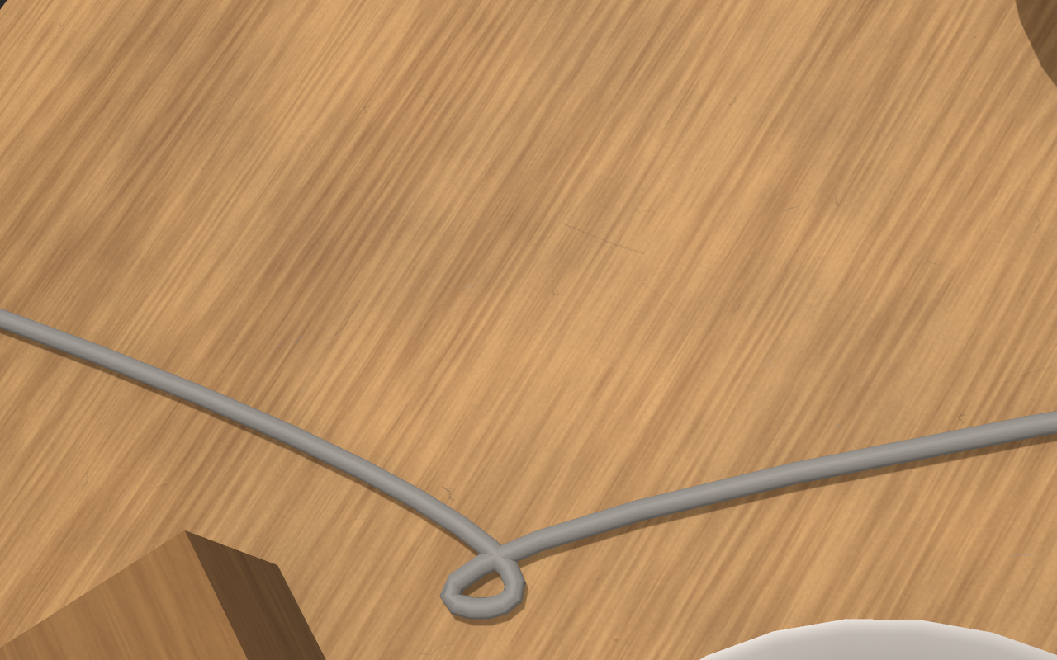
Tell me the distance between the camera and the surface at [827, 300]. I need it in millimeters. Leave out the unit.
Answer:
311
Tell me the distance between the camera and the surface at [318, 220]. I need it in millimeters. Leave out the unit.
Answer:
344
Tell me the distance between the camera and the surface at [940, 448]. I need it in millimeters. Leave out the unit.
Answer:
292
Tell me the distance between the camera and the surface at [857, 135]. I need it in millimeters. Leave out the unit.
Answer:
322
Tell me the distance between the camera and the surface at [148, 653]. I need it in millimeters. Leave out the unit.
Answer:
264
Tell me the distance between the camera and the surface at [78, 615]. I need it in millimeters. Leave out the unit.
Answer:
269
What depth does the camera see the surface at [572, 275] at? I need it in millimeters. Leave out the unit.
Answer:
326
How far is the surface at [572, 275] to the surface at [857, 135]? I need it in millimeters. Leave out the unit.
Answer:
76
